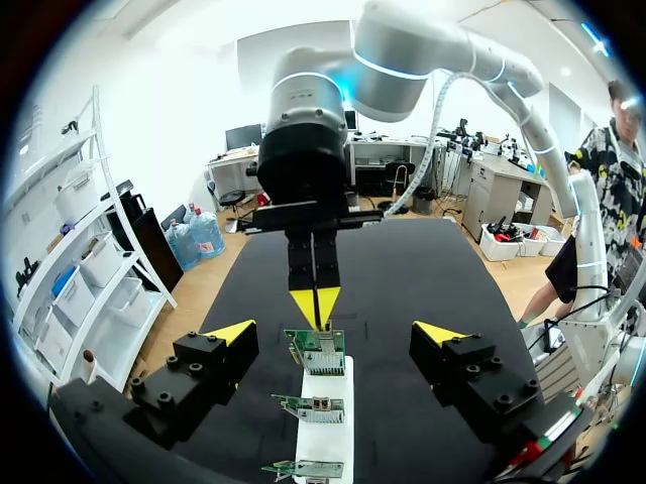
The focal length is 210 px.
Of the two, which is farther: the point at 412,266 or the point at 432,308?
the point at 412,266

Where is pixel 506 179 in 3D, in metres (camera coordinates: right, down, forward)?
(1.529, -0.589, 1.342)

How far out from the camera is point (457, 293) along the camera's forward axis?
1.341ft

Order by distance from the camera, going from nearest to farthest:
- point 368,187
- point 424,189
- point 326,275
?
point 326,275
point 424,189
point 368,187

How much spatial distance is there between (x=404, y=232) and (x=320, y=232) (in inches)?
19.02

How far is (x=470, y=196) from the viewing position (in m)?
1.778

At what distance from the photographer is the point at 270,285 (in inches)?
18.74

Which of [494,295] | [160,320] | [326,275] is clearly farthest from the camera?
[160,320]

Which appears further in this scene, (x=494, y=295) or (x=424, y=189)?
(x=424, y=189)

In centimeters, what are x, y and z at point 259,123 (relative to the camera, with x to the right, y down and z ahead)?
(-106.4, -179.8, 259.5)

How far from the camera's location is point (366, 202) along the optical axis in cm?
258.5

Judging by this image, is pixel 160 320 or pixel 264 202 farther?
pixel 264 202

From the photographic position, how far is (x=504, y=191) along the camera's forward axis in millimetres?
1400

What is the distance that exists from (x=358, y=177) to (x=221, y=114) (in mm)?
2264

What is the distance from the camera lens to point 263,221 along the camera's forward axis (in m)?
0.185

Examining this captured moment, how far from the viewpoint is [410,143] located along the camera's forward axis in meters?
2.143

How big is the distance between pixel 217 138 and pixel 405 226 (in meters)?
2.987

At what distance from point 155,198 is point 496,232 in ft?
10.687

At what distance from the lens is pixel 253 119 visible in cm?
255.7

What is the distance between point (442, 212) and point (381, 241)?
6.992 ft

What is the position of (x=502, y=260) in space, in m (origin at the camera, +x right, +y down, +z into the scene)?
(1.540, 0.127, 1.481)

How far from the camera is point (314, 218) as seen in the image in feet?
0.602

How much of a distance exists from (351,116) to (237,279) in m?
2.441
